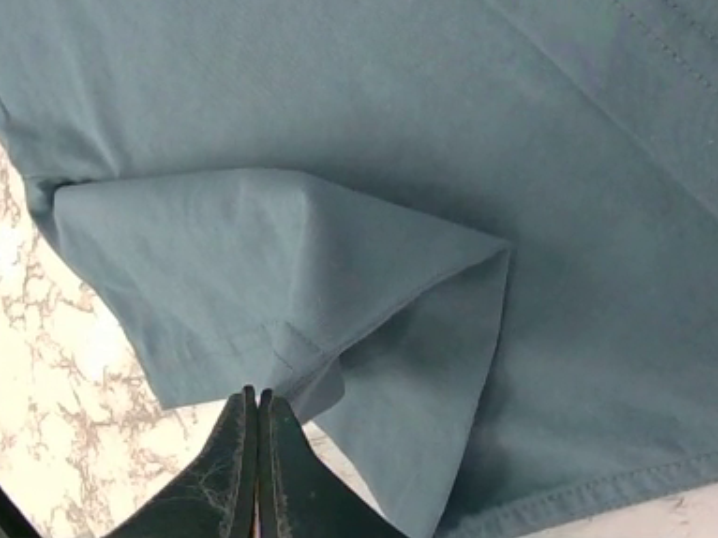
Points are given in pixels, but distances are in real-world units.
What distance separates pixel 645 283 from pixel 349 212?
7.7 cm

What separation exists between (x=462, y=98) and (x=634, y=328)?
7.3 cm

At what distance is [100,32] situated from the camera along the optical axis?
0.868ft

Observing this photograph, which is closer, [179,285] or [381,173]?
[381,173]

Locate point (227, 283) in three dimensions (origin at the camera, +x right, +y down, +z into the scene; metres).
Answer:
(-0.045, 0.005, 0.248)

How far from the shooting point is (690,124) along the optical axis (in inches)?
6.82

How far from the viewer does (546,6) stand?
0.182 m

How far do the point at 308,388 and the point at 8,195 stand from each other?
0.198 m

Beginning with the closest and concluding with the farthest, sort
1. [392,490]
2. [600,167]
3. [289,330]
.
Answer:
[600,167]
[289,330]
[392,490]

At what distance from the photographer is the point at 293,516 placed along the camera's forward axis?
3.35 inches

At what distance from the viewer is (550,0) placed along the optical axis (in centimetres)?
18.1

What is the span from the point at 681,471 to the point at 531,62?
0.361 feet

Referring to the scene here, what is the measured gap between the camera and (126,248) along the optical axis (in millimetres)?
272

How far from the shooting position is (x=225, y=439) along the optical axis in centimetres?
11.5

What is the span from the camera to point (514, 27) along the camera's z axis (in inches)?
7.37

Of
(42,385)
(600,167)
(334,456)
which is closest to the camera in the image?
(600,167)

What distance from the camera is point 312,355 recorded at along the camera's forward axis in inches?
8.19

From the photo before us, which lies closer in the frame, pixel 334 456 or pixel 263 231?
pixel 263 231

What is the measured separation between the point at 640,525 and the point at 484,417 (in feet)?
0.164

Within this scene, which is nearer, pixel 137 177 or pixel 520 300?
pixel 520 300

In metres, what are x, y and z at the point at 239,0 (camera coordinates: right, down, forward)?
(-0.037, -0.083, 0.228)

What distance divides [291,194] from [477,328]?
2.60 inches

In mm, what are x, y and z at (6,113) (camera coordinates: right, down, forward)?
(-154, -69, 309)
